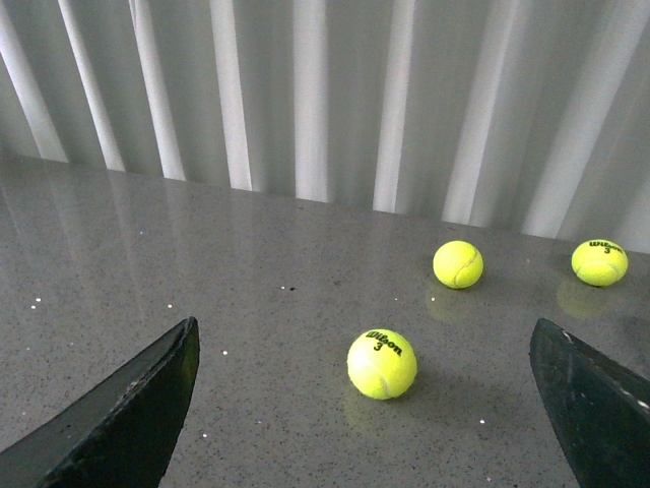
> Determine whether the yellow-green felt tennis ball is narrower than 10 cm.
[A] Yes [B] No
[A] Yes
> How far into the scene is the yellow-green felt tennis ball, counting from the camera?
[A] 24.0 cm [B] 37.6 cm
[B] 37.6 cm
